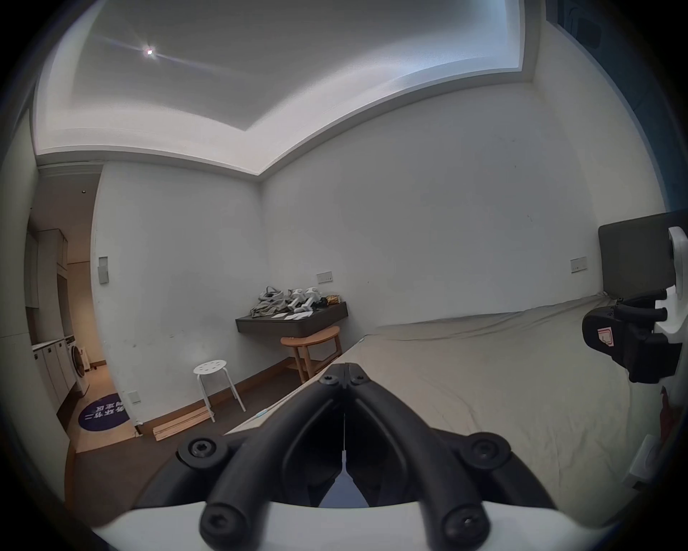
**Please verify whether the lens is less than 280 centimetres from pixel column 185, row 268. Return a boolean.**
true

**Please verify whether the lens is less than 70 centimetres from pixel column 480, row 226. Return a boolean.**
false

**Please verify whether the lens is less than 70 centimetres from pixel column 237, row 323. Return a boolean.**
false

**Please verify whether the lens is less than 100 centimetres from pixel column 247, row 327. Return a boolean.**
false

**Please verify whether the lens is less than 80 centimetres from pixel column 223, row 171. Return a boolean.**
false

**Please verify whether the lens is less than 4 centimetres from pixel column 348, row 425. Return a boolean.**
false

